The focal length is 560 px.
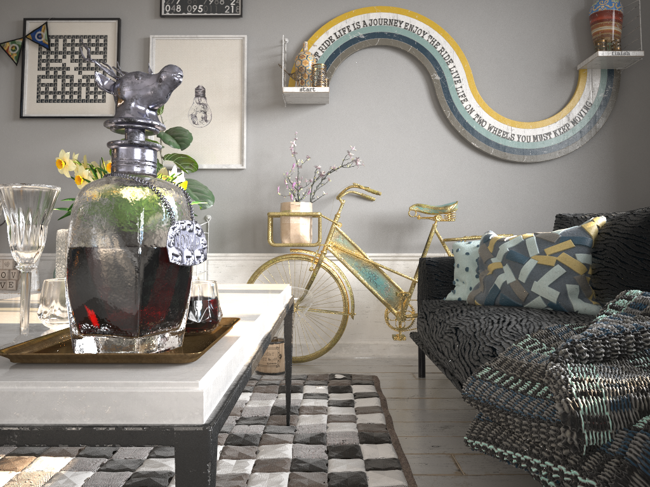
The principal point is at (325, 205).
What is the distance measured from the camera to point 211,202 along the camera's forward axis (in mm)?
3046

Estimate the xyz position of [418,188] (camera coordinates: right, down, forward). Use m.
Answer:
(0.55, -0.10, 3.31)

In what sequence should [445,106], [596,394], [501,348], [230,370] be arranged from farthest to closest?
[445,106], [501,348], [596,394], [230,370]

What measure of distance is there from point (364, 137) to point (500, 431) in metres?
2.37

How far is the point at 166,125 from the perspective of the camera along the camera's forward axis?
332 centimetres

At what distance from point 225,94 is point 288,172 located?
601mm

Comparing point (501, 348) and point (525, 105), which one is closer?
point (501, 348)

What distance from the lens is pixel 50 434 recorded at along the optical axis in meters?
0.57

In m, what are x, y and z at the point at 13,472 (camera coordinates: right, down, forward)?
(-0.86, 0.74, 1.56)

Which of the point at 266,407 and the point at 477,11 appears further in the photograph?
the point at 477,11

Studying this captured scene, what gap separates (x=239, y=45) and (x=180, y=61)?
1.19 feet

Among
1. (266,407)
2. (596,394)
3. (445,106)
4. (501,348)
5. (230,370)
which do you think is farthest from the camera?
(445,106)

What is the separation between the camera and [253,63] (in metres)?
3.37

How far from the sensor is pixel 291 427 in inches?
77.0

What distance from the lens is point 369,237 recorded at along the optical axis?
10.8 ft

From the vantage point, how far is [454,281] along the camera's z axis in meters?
2.54

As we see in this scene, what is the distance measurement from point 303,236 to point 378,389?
0.94m

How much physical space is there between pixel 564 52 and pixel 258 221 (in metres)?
2.09

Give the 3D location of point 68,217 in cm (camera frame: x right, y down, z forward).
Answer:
(-151, 7, 331)

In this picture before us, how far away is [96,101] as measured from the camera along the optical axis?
3331 mm

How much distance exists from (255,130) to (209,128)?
10.7 inches

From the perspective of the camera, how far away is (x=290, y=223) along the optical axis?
304 cm

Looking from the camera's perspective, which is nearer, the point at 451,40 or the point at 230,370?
the point at 230,370
